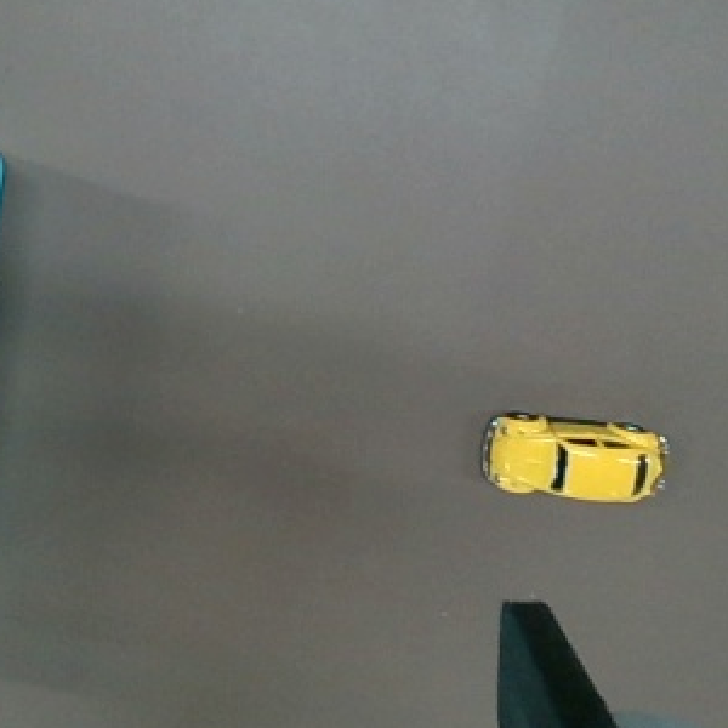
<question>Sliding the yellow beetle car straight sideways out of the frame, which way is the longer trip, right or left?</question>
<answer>left</answer>
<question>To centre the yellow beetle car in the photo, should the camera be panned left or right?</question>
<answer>right</answer>
